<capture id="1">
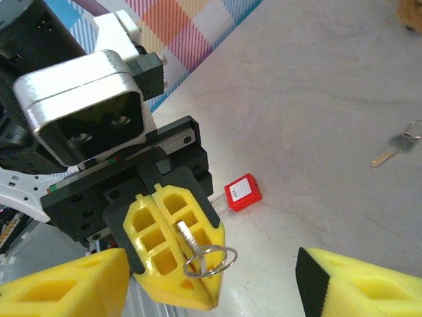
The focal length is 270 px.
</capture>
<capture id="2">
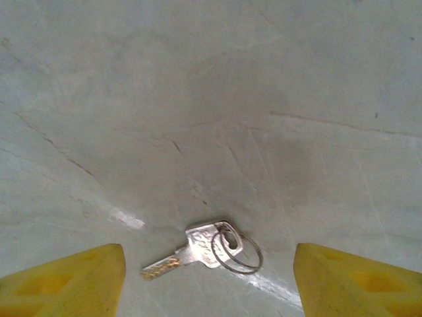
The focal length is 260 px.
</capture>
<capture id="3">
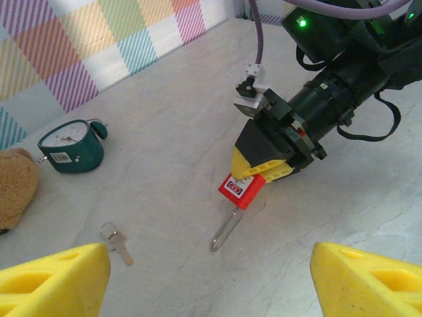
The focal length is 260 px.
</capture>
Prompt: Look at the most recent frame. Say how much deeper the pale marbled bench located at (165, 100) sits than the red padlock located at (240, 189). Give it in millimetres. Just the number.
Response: 226

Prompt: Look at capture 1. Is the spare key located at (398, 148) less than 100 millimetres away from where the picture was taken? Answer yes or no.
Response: No

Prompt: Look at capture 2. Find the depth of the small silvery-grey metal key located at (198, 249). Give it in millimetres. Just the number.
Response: 121

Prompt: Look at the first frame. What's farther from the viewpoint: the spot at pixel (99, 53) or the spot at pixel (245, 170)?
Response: spot at pixel (245, 170)

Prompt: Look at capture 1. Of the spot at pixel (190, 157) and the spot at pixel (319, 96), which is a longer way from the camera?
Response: spot at pixel (319, 96)

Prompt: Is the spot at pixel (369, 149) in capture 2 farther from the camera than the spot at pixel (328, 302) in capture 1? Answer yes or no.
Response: Yes

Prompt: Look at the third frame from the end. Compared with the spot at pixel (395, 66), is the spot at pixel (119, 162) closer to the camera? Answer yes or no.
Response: Yes

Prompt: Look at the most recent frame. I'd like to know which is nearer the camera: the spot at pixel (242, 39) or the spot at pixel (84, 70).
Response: spot at pixel (84, 70)

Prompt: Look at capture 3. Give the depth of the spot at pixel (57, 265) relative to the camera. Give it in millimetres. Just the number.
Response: 73

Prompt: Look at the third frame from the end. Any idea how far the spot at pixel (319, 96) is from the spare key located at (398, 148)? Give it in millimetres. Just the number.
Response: 140

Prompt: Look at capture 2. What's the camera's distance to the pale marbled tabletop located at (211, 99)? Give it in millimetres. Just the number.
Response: 102

